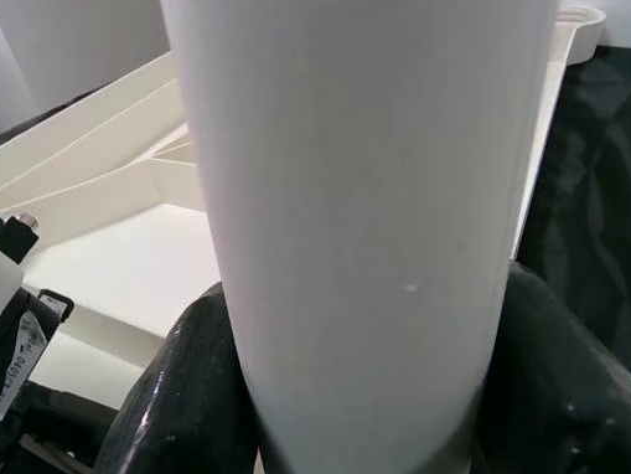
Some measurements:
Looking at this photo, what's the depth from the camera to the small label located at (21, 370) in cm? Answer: 9.7 centimeters
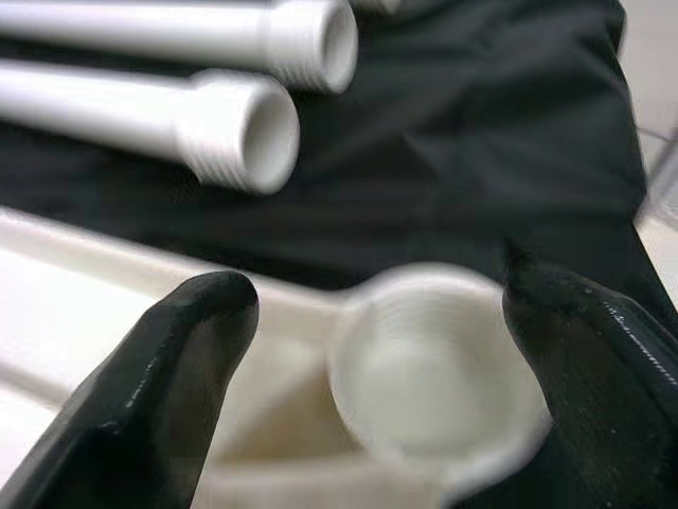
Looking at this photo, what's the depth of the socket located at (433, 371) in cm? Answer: 12.2 centimeters
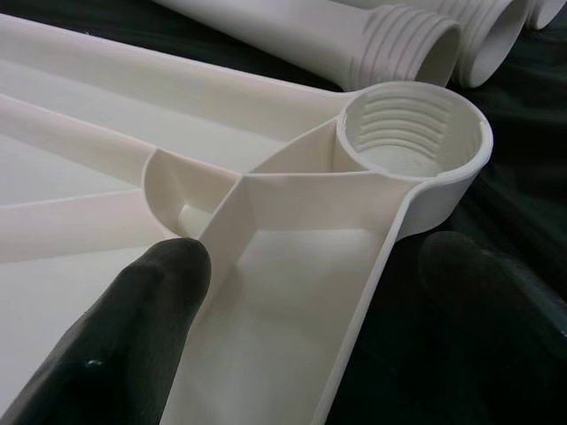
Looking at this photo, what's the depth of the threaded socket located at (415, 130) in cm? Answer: 15.9 centimeters
